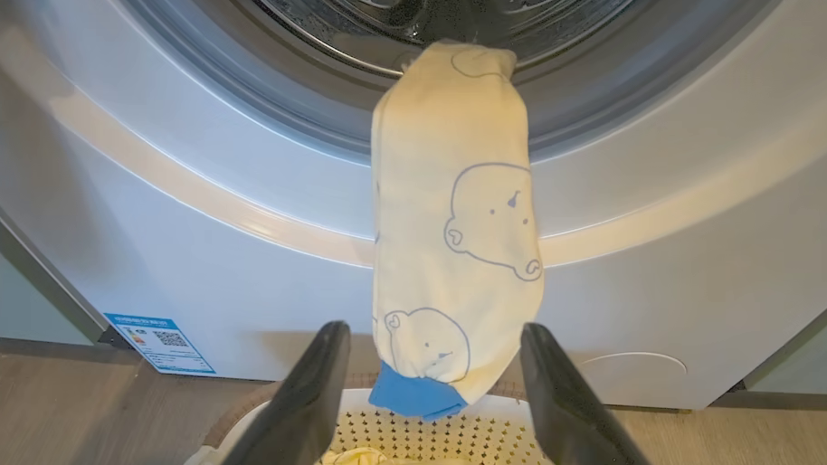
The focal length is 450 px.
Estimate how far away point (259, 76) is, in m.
0.227
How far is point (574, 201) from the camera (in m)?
0.272
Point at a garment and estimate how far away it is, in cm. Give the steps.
Location: (458, 283)
Edges: (457, 410), (458, 43)
Apparent size = sqrt((458 - 457)^2 + (410 - 43)^2) = 367 px
Physical size: about 23.5 cm
Depth = focal length * physical size / apparent size = 450 * 23.5 / 367 = 28.8 cm
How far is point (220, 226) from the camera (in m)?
0.289
